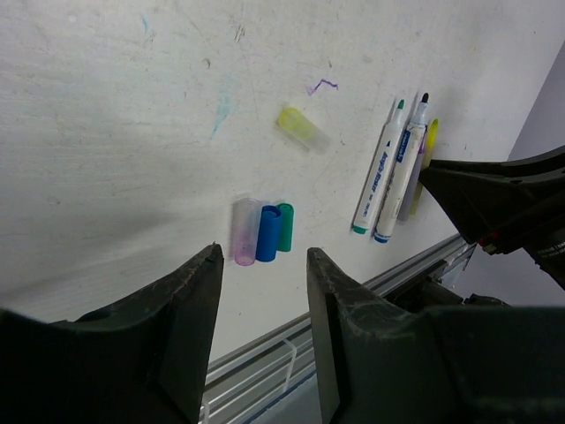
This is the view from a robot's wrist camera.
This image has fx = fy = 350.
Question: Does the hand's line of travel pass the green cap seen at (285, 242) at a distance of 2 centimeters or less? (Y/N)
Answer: N

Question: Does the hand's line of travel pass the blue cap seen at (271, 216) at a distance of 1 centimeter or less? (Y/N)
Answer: N

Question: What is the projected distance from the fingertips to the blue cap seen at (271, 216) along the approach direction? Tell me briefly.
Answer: 4.4 centimeters.

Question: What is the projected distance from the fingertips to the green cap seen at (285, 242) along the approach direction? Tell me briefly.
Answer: Looks like 4.5 centimeters.

